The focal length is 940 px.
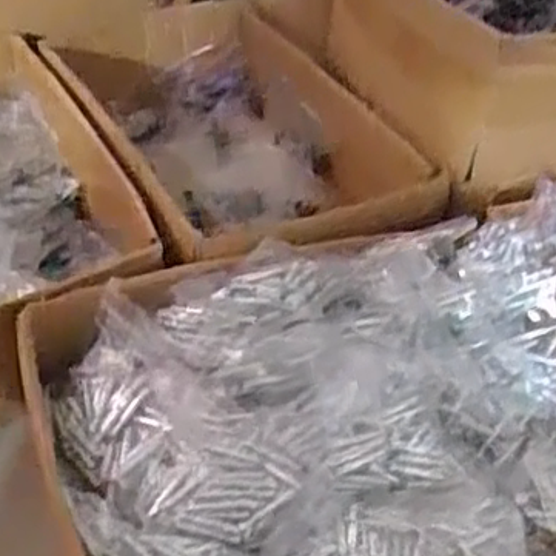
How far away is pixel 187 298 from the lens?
60.2 centimetres

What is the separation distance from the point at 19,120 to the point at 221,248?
0.29 meters

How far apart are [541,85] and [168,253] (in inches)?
11.75

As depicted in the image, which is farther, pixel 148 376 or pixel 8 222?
pixel 8 222

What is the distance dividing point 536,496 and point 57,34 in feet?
2.05

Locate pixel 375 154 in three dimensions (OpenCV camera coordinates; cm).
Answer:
(8.2, -10.4, 79.5)

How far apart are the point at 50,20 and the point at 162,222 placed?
0.35 meters

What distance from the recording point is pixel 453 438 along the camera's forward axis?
56.1cm

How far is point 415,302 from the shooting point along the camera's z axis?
560 millimetres

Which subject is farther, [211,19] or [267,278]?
[211,19]

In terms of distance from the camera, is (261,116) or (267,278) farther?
(261,116)

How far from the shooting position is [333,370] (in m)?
0.54

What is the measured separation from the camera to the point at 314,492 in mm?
513

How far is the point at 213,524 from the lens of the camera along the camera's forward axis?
1.653 feet

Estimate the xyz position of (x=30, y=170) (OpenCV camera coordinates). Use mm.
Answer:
(-204, -89, 776)

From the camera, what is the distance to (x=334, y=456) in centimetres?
52.1

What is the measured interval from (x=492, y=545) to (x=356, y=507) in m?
0.07

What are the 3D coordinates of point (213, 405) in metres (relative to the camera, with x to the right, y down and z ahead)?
(-0.037, 0.073, 0.540)

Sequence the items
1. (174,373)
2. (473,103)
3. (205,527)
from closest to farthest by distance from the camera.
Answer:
1. (205,527)
2. (174,373)
3. (473,103)

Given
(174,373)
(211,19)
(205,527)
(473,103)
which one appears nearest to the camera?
(205,527)

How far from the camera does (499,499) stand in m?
0.52

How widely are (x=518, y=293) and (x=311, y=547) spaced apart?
0.727ft

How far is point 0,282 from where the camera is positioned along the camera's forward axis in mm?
650
